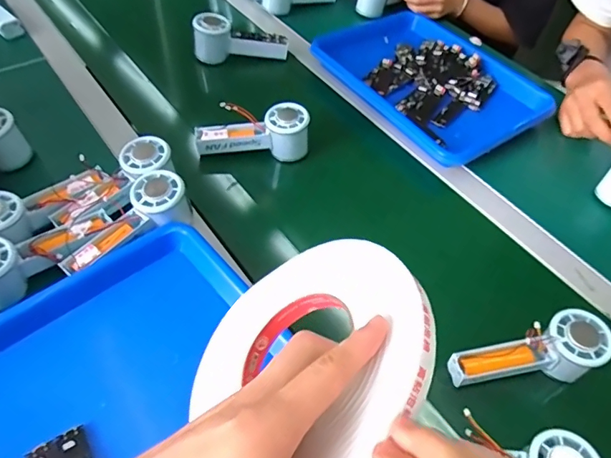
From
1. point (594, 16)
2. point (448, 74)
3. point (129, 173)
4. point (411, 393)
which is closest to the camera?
point (411, 393)

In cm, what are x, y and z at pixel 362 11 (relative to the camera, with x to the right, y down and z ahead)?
(11.2, -42.4, 91.6)

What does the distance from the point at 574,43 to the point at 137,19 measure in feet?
3.303

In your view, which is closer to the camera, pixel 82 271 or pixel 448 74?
pixel 82 271

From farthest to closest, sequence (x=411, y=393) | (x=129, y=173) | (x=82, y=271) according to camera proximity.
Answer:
(x=129, y=173) > (x=82, y=271) > (x=411, y=393)

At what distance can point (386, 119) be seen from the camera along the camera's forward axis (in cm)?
69.0

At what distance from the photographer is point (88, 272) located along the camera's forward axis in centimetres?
48.0

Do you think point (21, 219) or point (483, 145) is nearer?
point (21, 219)

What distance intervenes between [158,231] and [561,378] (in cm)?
45.4

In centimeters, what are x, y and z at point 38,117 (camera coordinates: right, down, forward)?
(-40.7, -17.1, 72.5)

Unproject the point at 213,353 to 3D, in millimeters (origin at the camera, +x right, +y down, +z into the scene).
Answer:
(-63, 85, 321)

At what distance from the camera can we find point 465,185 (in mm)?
639

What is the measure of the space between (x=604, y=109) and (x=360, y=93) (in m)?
0.343

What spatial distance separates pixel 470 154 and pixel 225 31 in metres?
0.428

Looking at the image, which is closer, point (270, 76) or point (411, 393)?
point (411, 393)

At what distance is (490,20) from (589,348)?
764mm

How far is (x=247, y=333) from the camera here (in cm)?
31.0

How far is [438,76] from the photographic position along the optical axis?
0.746 metres

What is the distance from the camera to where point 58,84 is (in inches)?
29.40

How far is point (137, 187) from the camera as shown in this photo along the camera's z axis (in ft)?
1.714

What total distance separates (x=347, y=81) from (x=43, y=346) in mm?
546

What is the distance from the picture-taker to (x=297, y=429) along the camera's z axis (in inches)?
7.78

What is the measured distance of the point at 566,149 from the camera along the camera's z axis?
2.383ft
